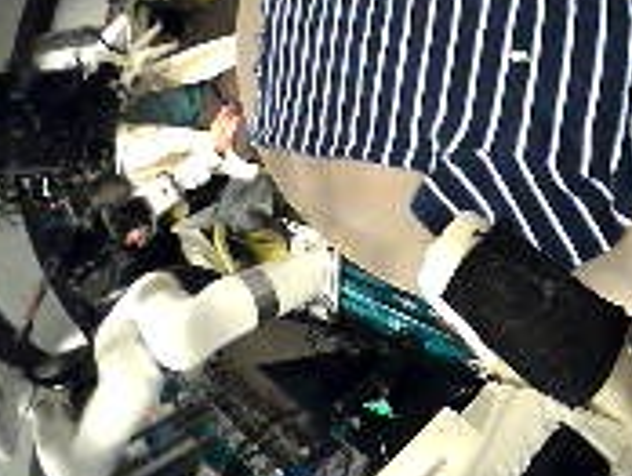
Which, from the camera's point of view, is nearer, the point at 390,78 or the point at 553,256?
the point at 553,256

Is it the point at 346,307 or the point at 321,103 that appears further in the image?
the point at 346,307

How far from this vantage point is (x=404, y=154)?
0.284 m

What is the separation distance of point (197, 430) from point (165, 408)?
2.380 feet

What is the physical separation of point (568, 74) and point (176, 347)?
0.527m

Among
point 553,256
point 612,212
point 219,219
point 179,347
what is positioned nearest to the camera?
point 612,212

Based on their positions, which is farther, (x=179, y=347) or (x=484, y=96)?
(x=179, y=347)

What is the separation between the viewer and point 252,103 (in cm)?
48.8

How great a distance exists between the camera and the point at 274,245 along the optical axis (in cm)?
184.0

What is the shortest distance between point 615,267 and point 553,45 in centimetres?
20.6

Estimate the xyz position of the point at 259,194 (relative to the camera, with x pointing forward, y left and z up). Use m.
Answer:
(1.540, 0.316, 0.241)

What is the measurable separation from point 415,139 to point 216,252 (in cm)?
148.3

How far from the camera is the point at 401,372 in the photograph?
0.378 meters

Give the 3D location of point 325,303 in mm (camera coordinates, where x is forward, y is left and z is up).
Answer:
(543, -16, -131)

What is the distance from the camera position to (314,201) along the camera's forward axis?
0.420m

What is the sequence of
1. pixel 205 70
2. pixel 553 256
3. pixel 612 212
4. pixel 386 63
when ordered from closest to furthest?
pixel 612 212
pixel 553 256
pixel 386 63
pixel 205 70

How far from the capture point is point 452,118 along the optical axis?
23.6 cm

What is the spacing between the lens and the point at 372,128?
0.310 metres

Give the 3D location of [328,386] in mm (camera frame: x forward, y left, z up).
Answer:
(403, -12, -236)

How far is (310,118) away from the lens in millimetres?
380

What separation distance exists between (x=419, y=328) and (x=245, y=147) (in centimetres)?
73.5

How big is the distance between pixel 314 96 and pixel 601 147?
1.136 ft

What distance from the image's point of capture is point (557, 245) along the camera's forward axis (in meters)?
0.183
